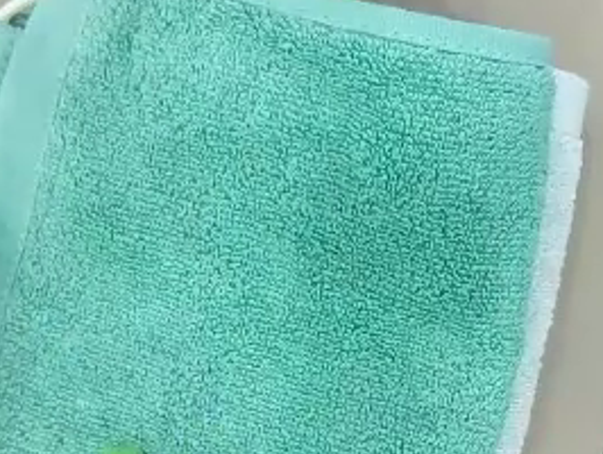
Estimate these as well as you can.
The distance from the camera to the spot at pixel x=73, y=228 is 22.6 centimetres.
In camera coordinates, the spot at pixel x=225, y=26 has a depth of 22.2 centimetres.
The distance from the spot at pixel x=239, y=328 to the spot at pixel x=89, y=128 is 7.0 centimetres.
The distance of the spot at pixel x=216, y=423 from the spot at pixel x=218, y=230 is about 5.5 centimetres.
